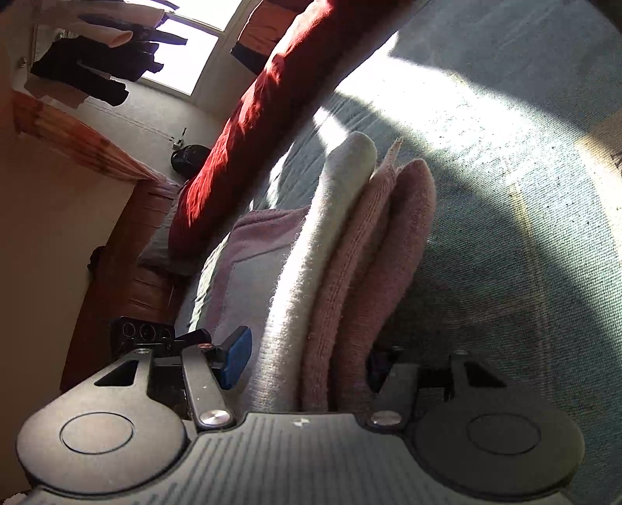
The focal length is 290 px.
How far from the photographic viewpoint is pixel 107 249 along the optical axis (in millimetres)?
1453

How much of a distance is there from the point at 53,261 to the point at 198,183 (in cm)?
105.5

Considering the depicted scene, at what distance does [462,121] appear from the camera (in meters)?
0.188

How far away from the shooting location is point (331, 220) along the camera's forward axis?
0.351ft

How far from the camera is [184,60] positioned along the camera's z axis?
6.566ft

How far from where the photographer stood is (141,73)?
5.038ft

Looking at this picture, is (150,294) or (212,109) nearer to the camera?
(150,294)

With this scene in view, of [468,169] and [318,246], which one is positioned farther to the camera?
[468,169]

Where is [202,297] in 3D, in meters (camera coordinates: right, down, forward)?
(-0.316, 0.095, 0.889)

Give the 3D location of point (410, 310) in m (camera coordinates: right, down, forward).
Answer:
(0.074, 0.029, 0.187)

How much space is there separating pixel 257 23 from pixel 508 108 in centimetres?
178.5

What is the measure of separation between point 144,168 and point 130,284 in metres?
0.861

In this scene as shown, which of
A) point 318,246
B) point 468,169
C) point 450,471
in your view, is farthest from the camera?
point 468,169

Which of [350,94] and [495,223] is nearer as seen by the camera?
[495,223]

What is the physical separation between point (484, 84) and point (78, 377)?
68.98 inches

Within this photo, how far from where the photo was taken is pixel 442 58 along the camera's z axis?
0.229 meters

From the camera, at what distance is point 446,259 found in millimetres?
173

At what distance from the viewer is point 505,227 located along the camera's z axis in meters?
0.138

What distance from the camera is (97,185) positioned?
1574 mm

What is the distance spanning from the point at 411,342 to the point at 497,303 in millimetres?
64

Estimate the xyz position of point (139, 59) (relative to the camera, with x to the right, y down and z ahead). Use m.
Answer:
(-1.161, -1.493, 1.433)

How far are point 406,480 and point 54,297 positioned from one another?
1821mm

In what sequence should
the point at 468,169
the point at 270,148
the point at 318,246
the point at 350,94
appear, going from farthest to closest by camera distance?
the point at 270,148
the point at 350,94
the point at 468,169
the point at 318,246
